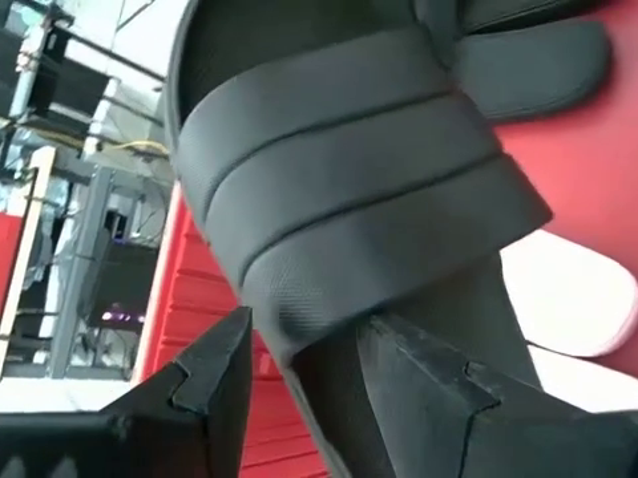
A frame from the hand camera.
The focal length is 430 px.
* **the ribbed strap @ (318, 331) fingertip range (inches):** 0.2
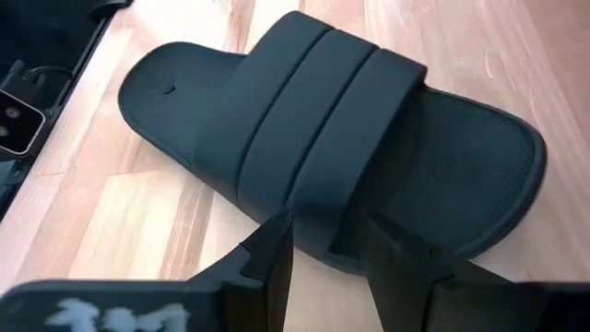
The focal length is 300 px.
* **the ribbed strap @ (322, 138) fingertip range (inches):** 1.2
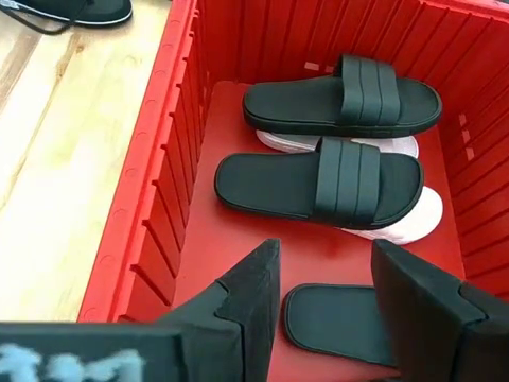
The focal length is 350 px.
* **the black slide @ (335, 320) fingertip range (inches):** 12.4
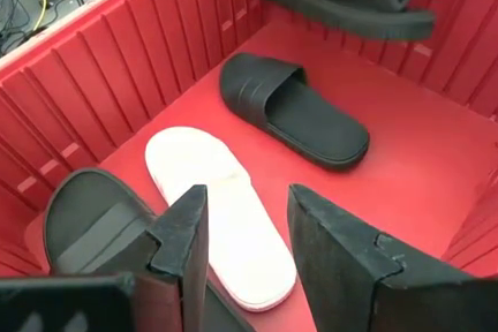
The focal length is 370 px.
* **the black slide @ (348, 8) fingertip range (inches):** 13.2
